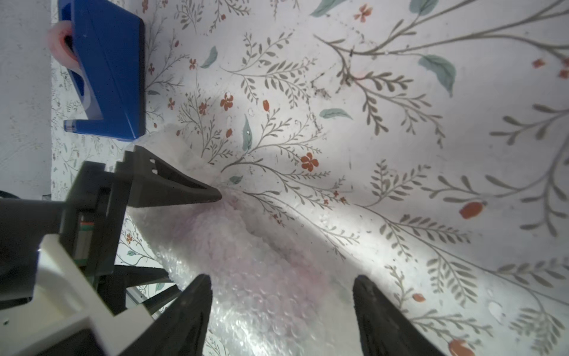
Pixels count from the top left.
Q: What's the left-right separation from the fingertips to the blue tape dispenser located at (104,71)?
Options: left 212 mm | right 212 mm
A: left 212 mm
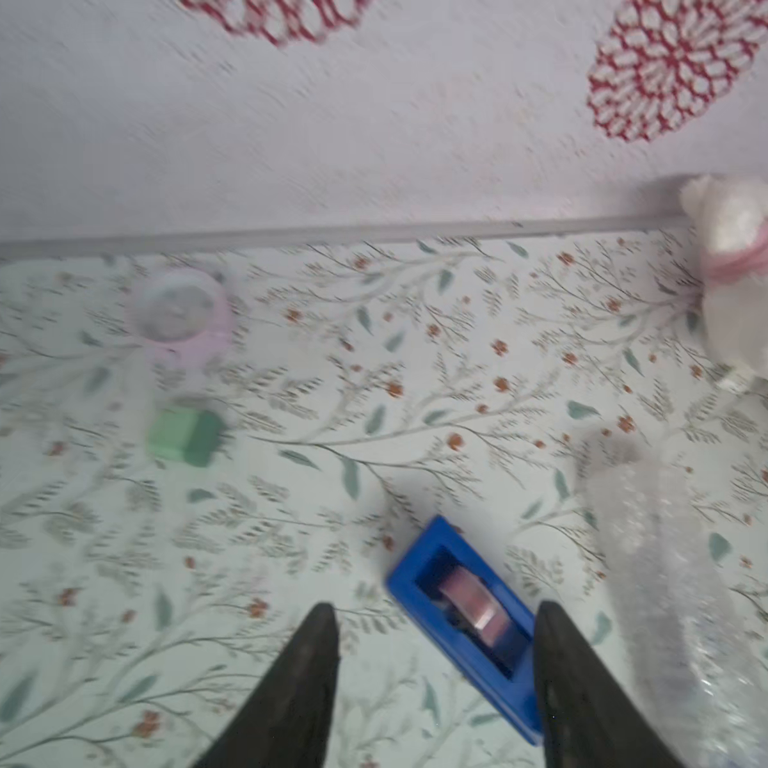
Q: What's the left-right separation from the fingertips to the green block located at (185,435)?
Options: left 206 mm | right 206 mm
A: left 206 mm
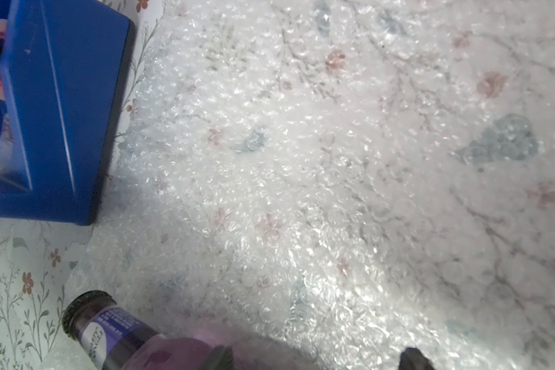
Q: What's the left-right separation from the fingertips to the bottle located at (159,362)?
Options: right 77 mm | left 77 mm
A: left 77 mm
